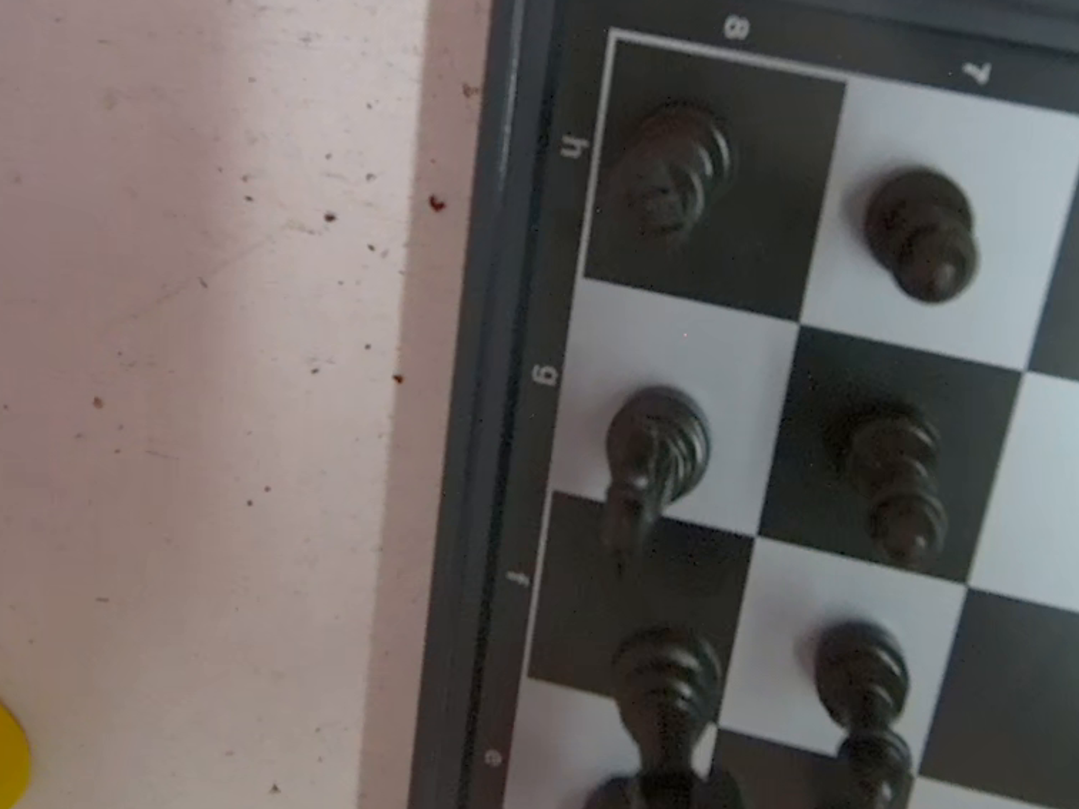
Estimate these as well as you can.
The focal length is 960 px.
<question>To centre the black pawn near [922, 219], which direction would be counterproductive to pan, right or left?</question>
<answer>Left</answer>
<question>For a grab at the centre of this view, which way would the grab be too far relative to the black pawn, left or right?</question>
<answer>Left</answer>
